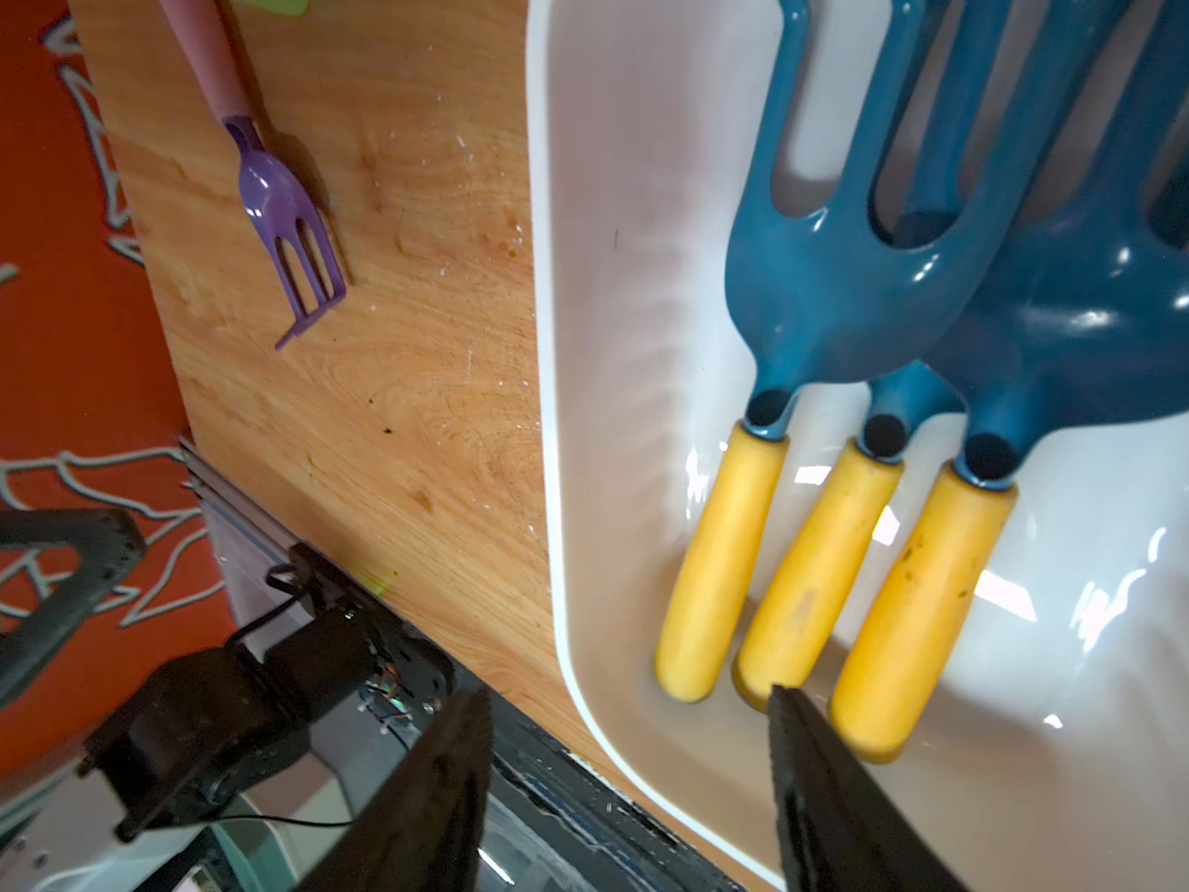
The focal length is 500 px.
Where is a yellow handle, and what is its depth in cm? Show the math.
Location: (711, 586)
Opposite edges: (686, 553), (751, 574)
Size in pixels = √((751 - 686)² + (574 - 553)²) = 68 px
Real size ≈ 2.3 cm
Depth = focal length · real size / size in pixels = 500 · 2.3 / 68 = 16.9 cm
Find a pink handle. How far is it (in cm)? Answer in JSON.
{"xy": [196, 29], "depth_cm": 25.0}
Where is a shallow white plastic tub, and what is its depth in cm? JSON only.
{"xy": [1138, 745], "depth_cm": 14.5}
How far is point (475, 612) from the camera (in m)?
0.321
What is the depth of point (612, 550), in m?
0.175
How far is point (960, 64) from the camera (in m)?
0.102
